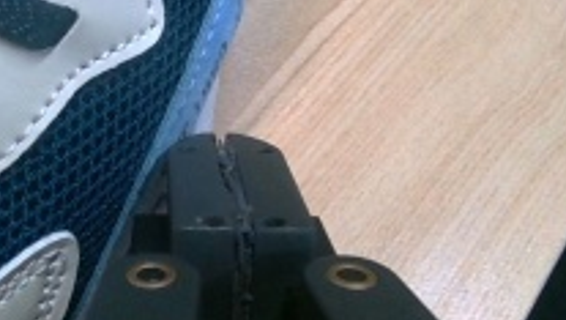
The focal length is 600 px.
what depth is the point at (447, 143) at
=> 17 cm
Quick one: depth of the point at (110, 83)?
=> 11 cm
how far between the point at (449, 151) and the point at (110, 83)
=> 10 cm
